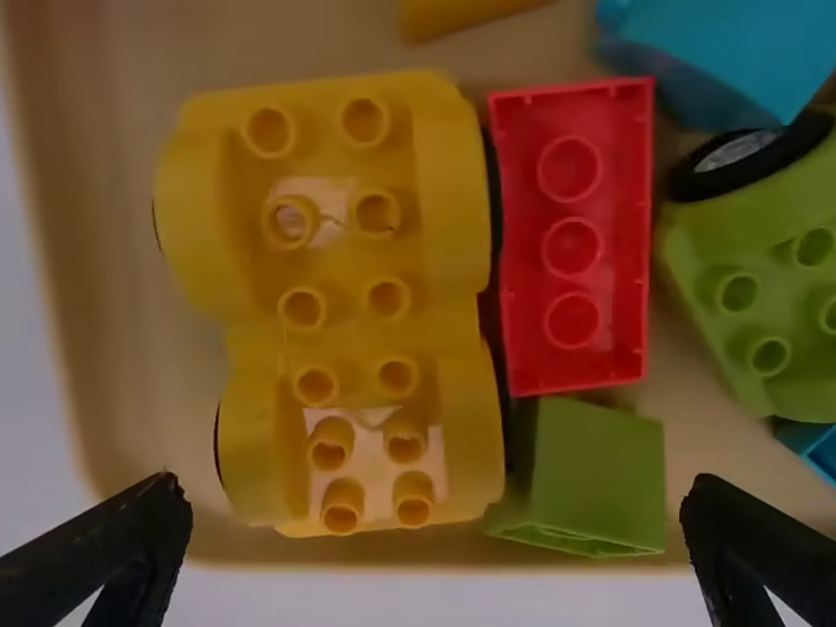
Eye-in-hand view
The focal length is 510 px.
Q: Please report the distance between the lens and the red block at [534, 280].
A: 11.0 centimetres from the camera.
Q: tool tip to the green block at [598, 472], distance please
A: That's about 4.2 centimetres.
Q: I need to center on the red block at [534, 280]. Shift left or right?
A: Right, no doubt.
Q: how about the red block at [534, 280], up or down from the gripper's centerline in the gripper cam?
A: I'd say up.
